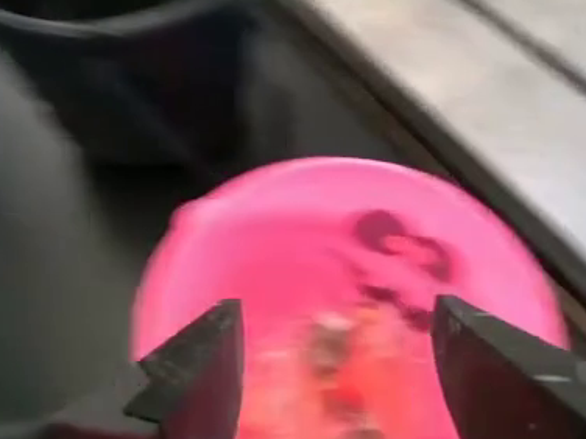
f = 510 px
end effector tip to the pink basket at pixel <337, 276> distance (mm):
165
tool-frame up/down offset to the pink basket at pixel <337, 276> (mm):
59 down
